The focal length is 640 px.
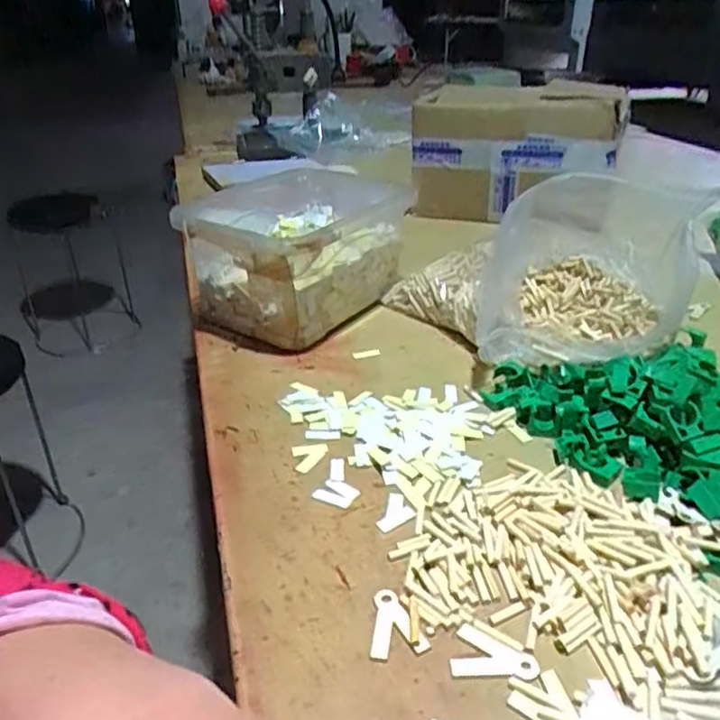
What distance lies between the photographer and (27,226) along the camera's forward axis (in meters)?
1.994

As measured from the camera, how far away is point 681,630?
1.120 feet

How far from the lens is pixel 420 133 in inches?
37.58

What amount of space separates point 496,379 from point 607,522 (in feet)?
0.628

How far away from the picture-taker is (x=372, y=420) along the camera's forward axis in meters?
0.526

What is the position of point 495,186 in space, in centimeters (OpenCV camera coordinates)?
(20.1, -25.7, 94.7)

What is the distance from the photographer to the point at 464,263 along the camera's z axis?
0.704 metres

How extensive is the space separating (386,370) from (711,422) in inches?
10.75

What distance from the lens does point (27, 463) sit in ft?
4.857

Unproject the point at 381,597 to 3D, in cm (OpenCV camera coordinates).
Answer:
(1.3, 14.1, 38.0)

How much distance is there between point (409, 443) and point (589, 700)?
221mm

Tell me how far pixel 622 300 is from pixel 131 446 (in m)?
1.305

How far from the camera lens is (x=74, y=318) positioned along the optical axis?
2.071 meters

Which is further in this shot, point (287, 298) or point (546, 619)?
point (287, 298)

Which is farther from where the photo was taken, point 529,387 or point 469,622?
point 529,387

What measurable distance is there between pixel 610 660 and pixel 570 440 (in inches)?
7.31

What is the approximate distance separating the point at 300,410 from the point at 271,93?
1054 mm

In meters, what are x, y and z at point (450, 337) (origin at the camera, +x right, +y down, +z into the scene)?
(0.095, -0.023, 0.668)

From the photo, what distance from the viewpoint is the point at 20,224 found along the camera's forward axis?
6.538ft

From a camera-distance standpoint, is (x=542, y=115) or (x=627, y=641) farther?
(x=542, y=115)

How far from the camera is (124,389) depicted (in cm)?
173.8

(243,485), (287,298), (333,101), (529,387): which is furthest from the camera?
(333,101)

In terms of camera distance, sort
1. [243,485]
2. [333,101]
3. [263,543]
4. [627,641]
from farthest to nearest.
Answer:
[333,101] → [243,485] → [263,543] → [627,641]
